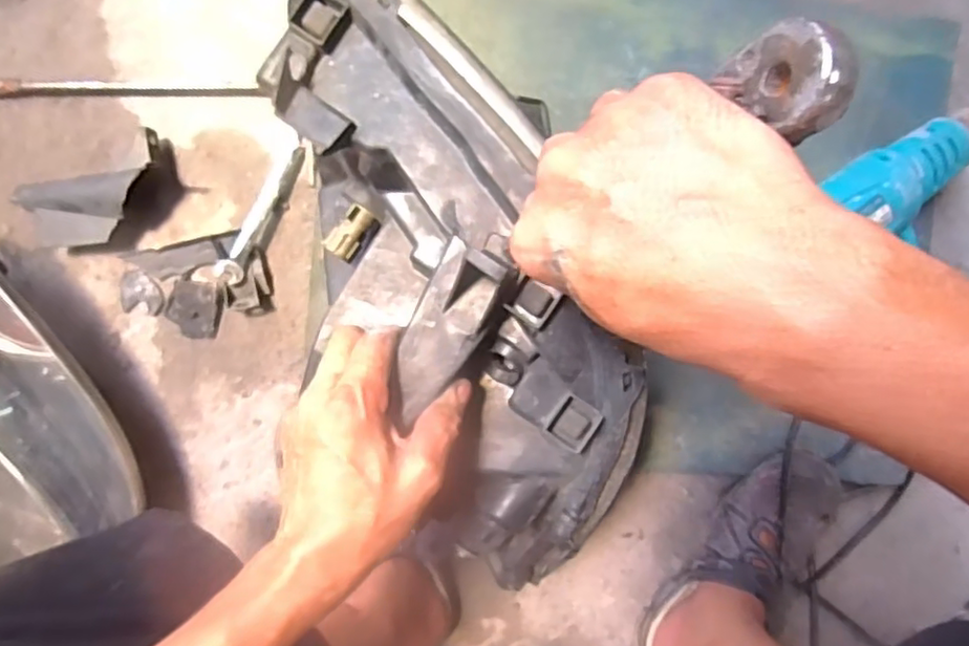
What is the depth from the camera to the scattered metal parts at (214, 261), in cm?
58.8
